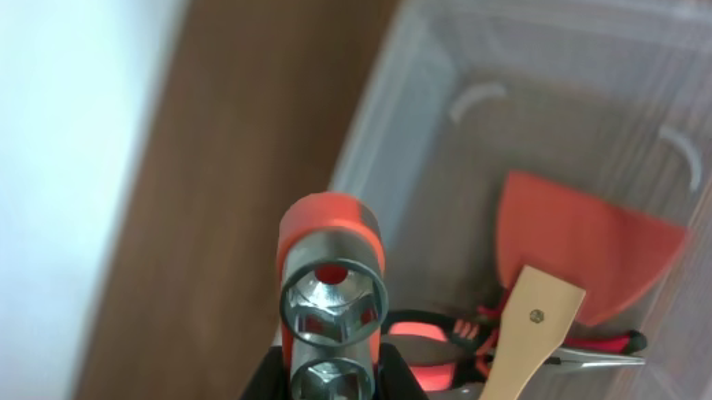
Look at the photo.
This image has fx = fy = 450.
Q: Is pixel [316, 385] in front of pixel [247, 186], as seen from the camera?
A: No
B: Yes
A: B
Q: How much more depth does pixel [14, 56] have than pixel [659, 314]?
A: 56 millimeters
B: 30 millimeters
A: A
Q: does pixel [290, 114] sit further than 210 millimeters away from the lens
A: Yes
B: No
A: A
Q: Pixel [30, 306]: more than 600 millimeters from the lens or not?
A: Yes
B: No
A: B
Q: Range to pixel [378, 156]?
A: 130 millimeters
B: 63 millimeters
C: 266 millimeters
A: C
Q: how far is pixel [30, 306] from pixel [247, 186] in real life
A: 1059 millimeters
B: 231 millimeters
C: 108 millimeters
D: 494 millimeters
A: B
